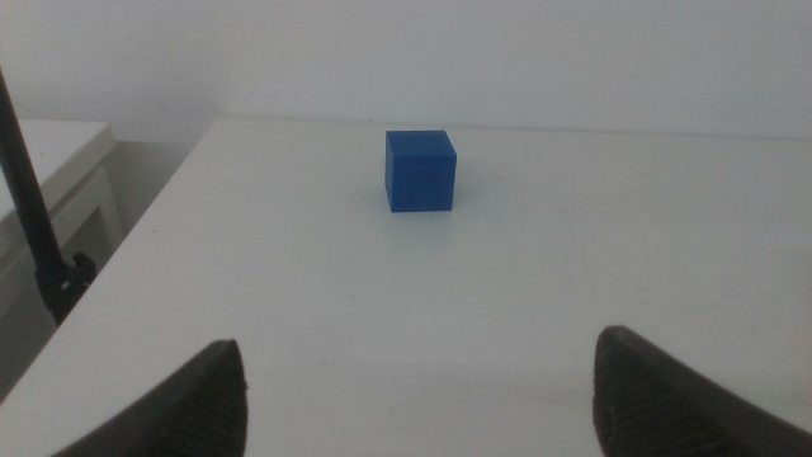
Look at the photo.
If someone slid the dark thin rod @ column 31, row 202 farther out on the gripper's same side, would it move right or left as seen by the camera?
Left

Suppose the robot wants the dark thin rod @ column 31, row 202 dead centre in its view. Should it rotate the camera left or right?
Left

